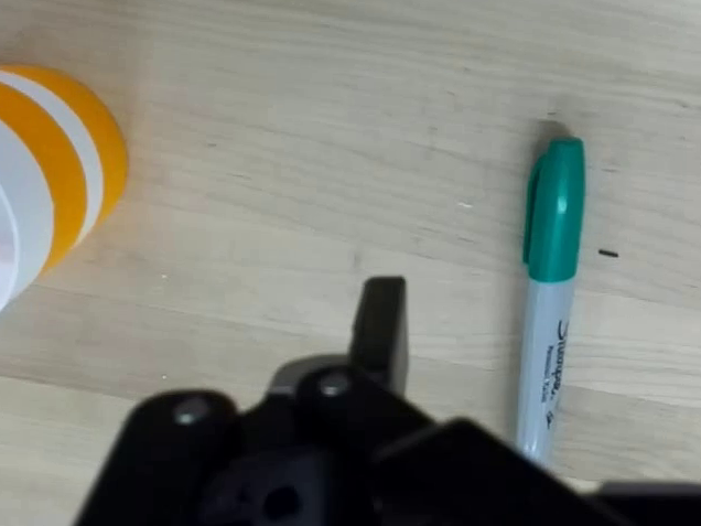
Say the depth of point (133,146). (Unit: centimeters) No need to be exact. Close to 31 centimeters.
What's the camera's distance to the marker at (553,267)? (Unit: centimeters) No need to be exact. Roughly 28 centimeters.
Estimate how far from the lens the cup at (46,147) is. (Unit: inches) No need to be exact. Its depth is about 10 inches.
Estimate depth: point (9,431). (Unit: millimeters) 360 millimeters.
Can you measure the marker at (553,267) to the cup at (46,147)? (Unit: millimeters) approx 168 millimeters
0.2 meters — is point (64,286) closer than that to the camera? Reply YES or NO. NO.
